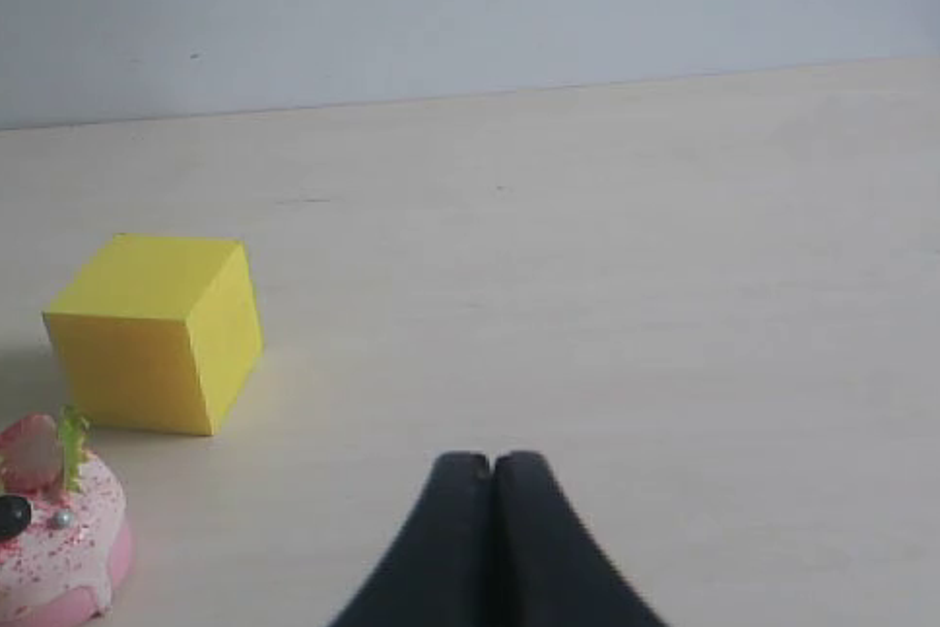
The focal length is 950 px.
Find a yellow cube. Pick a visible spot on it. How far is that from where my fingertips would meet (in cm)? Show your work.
Where the fingertips would meet: at (494, 526), depth ~ 12.0 cm
Yellow cube: at (158, 330), depth ~ 36.1 cm
Ahead = object depth - fingertip depth = 36.1 - 12.0 = 24.1 cm
Right of the fingertips ~ -12.3 cm
Down from the fingertips ~ -0.6 cm
Distance = sqrt(ahead**2 + right**2 + down**2) = sqrt(24.1**2 + (-12.3)**2 + (-0.6)**2) = 27.1 cm
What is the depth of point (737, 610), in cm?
31.5
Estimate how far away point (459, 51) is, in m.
0.670
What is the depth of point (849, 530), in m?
0.341
